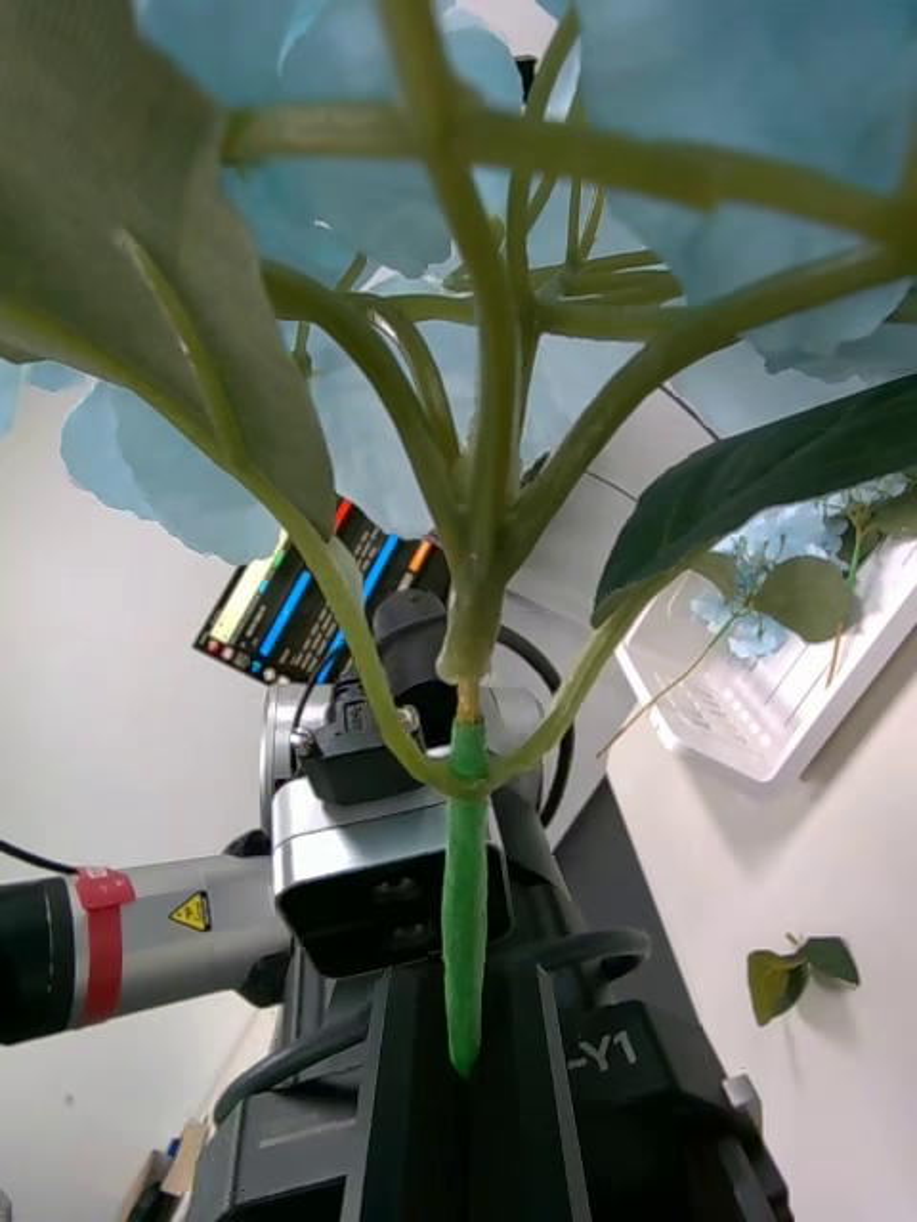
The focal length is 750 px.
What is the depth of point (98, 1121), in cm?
311.7
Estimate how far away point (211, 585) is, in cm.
238.8
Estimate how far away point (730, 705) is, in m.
0.801
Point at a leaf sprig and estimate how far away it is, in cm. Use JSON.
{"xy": [795, 974], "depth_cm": 56.2}
